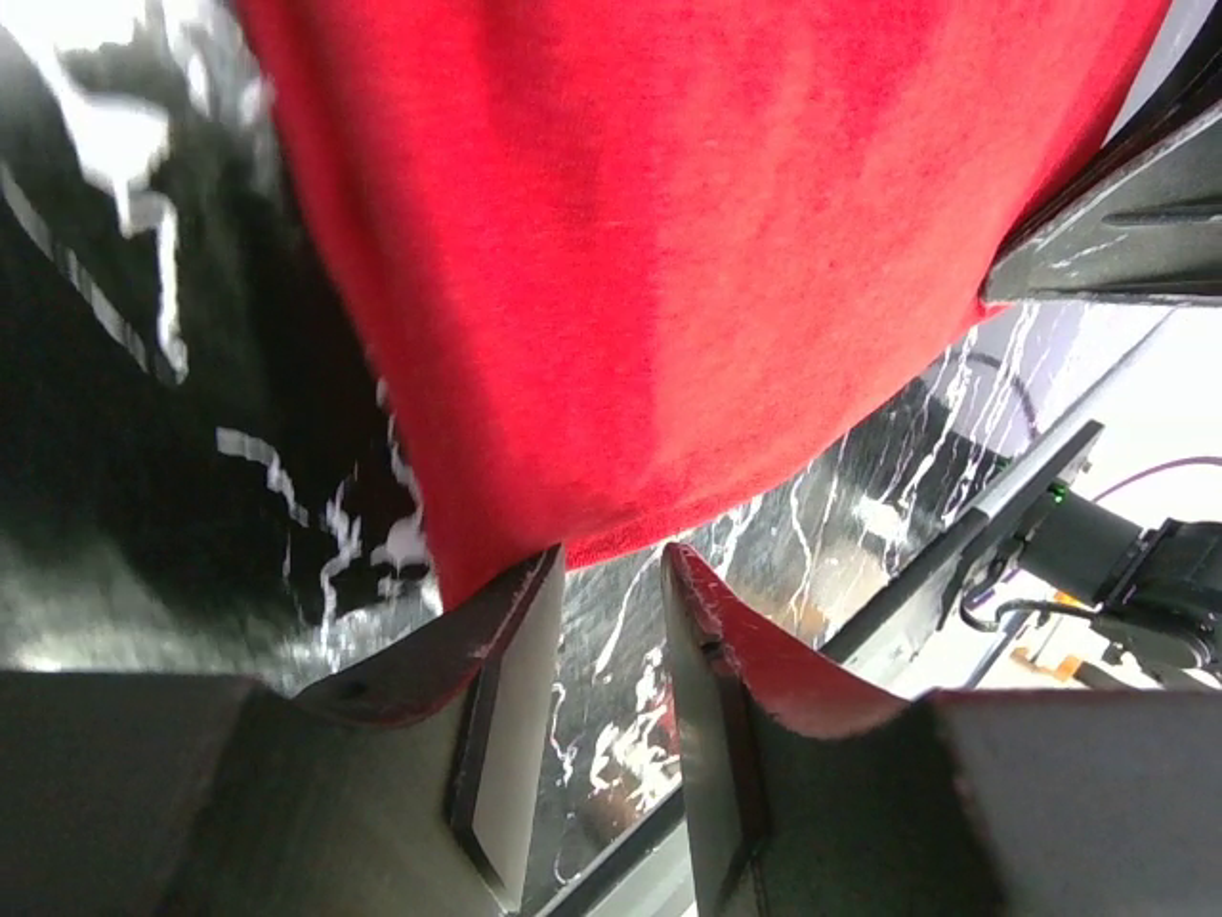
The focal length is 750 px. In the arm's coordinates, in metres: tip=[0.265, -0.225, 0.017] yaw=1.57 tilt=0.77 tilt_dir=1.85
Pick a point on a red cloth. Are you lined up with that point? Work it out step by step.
Red cloth: pixel (642, 243)
Going straight down, the gripper lands at: (587, 548)
Gap right in the picture ≈ 0.012 m
Gap up in the picture ≈ 0.062 m
Picture right, in the arm's axes = (cos(yaw), sin(yaw)) = (cos(1.57), sin(1.57)) = (0.001, 1.000)
Picture up, in the arm's axes = (-sin(yaw), cos(yaw)) = (-1.000, 0.001)
Move = gap right × picture right + gap up × picture up = 0.012 × (0.001, 1.000) + 0.062 × (-1.000, 0.001) = (-0.062, 0.012) m
Target = tip + move = (0.265, -0.225) + (-0.062, 0.012) = (0.203, -0.213) m
Distance to move = √((-0.062)² + 0.012²) = 0.063 m
Lined up (within 0.02 m)? 0.063 ≥ 0.02, so no
